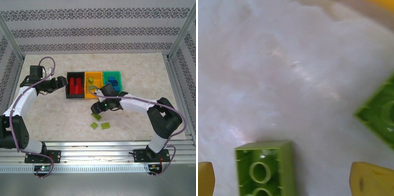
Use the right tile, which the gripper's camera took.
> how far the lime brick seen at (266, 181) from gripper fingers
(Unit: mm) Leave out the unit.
36
